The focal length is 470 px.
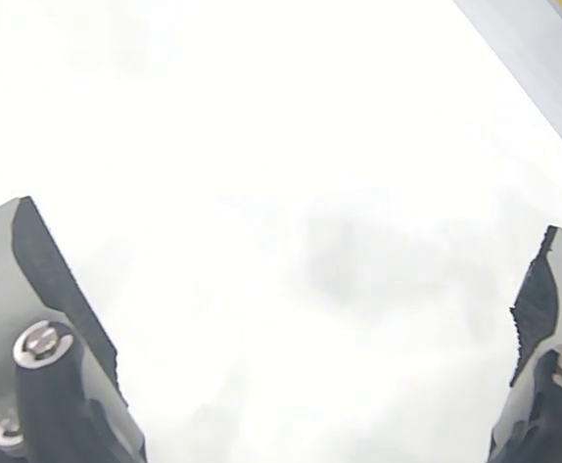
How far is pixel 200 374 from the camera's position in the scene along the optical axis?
30.4 centimetres

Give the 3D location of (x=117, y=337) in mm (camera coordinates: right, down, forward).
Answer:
(-98, 63, 288)

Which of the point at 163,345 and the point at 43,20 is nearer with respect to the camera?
the point at 163,345

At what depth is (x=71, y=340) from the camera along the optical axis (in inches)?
3.01

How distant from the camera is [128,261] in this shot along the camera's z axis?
30.6cm

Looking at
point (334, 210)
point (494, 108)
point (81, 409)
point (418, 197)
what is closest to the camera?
point (81, 409)

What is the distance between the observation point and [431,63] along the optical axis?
560 millimetres

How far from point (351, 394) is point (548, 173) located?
0.455 metres

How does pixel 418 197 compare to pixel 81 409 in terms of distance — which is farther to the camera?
pixel 418 197

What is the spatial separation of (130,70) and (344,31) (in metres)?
0.252

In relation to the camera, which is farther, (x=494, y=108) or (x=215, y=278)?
(x=494, y=108)

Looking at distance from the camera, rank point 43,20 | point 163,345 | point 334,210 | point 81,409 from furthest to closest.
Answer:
point 334,210
point 43,20
point 163,345
point 81,409

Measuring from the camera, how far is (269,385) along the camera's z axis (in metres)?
0.325

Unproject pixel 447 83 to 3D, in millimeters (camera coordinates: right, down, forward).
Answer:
(209, -185, 565)

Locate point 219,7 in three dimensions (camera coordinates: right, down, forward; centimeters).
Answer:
(-5.6, -20.3, 41.7)

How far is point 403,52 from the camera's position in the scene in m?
0.541

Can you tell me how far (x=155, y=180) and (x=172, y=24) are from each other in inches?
5.70

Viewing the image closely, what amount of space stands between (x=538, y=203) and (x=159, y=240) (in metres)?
0.487

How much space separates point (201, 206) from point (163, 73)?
11.1 centimetres

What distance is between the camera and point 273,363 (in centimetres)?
33.1

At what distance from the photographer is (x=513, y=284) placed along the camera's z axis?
0.496 meters

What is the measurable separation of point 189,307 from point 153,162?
10.5 centimetres

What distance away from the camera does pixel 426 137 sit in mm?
508
